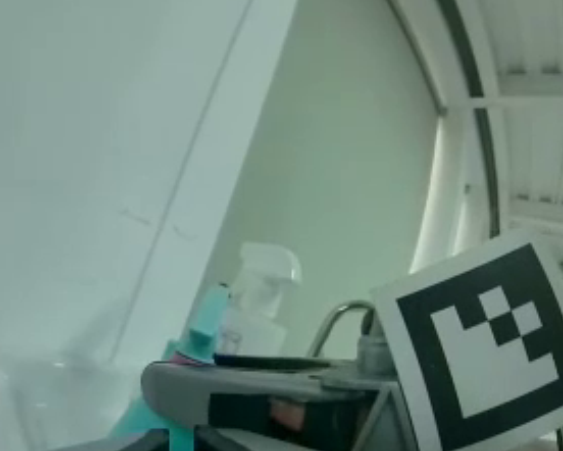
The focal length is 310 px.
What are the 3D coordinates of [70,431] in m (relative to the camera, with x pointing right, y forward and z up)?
(-0.200, 0.216, -0.211)

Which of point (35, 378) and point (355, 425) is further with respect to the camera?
point (35, 378)

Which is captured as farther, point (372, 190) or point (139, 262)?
point (372, 190)

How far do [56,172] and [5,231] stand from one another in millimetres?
87

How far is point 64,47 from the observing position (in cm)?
27.3

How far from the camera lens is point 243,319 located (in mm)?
244

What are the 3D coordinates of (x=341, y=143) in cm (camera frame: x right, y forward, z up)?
(20.0, 105.9, 26.5)

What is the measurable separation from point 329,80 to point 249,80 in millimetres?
564

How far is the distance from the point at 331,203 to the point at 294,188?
207mm

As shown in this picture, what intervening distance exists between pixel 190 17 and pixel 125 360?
19.80 inches

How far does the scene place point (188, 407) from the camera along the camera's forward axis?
12.6 cm

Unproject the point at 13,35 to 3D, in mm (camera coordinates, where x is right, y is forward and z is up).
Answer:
(-260, 227, 223)

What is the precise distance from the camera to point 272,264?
0.264 metres

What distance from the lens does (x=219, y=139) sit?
45.6cm

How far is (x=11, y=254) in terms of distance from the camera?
23.6 centimetres

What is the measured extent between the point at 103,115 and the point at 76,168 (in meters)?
0.073

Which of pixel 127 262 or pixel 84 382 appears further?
pixel 127 262

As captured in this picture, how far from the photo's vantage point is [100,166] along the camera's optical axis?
317mm

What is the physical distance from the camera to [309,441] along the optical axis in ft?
0.354

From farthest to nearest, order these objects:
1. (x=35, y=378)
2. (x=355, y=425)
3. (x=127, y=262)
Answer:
1. (x=127, y=262)
2. (x=35, y=378)
3. (x=355, y=425)

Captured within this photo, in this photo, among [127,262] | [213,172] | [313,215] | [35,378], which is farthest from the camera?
[313,215]

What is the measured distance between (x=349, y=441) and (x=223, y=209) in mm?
397

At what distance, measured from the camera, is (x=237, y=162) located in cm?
48.8
